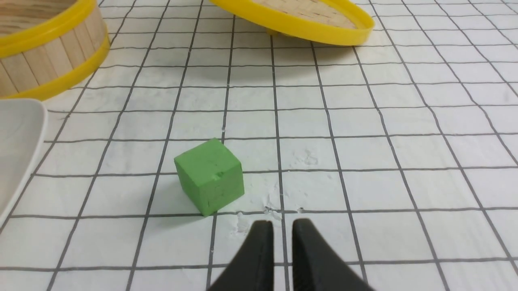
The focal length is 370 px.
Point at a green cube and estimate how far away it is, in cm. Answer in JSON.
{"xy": [209, 169], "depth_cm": 22.1}
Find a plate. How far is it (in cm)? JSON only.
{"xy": [24, 115], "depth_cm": 29.0}
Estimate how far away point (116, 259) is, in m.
0.22
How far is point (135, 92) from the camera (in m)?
0.34
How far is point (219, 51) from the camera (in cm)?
39.8
